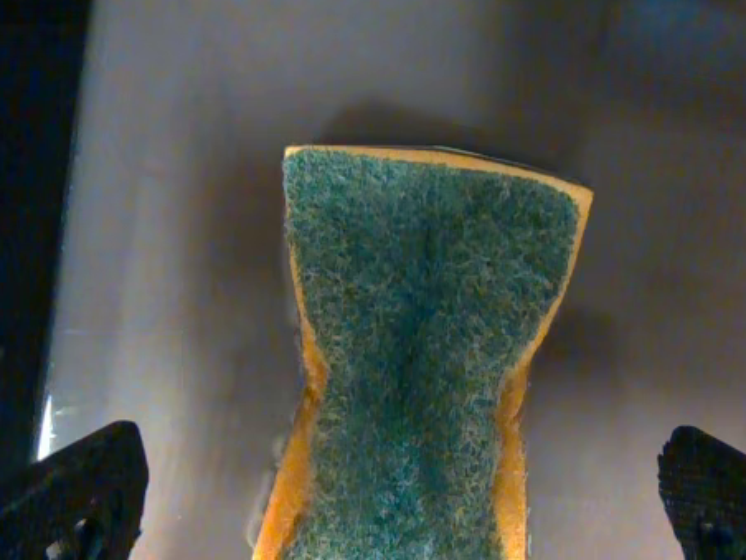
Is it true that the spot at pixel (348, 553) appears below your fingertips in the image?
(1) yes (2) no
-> 1
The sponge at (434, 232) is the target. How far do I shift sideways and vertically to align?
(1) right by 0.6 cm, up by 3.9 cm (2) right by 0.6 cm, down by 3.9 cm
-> 1
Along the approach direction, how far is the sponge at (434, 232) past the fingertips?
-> 0.9 cm
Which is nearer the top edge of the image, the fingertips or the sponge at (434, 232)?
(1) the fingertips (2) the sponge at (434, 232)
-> 2
